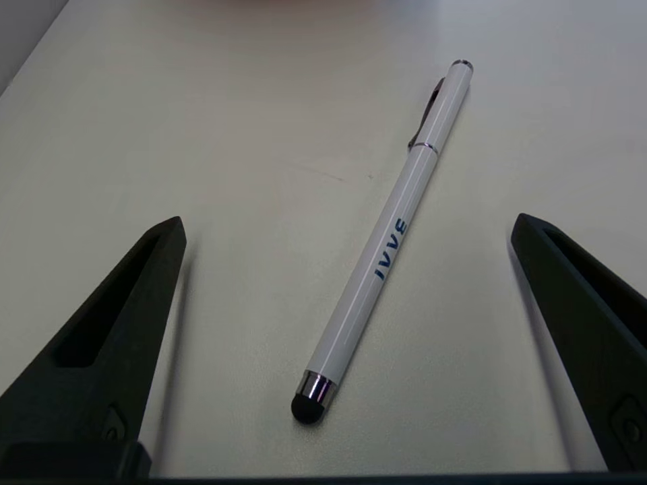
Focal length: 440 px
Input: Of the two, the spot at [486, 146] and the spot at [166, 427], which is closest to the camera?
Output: The spot at [166, 427] is closer.
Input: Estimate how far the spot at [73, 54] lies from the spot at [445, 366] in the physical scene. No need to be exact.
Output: 199 mm or so.
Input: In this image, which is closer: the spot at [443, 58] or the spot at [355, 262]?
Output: Looks like the spot at [355, 262].
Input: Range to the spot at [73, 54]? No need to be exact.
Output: It's 191 mm away.
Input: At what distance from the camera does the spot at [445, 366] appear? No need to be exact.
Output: 114 mm.
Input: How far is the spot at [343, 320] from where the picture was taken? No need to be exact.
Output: It's roughly 113 mm from the lens.
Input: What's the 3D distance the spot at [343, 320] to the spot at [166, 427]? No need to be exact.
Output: I'd say 52 mm.
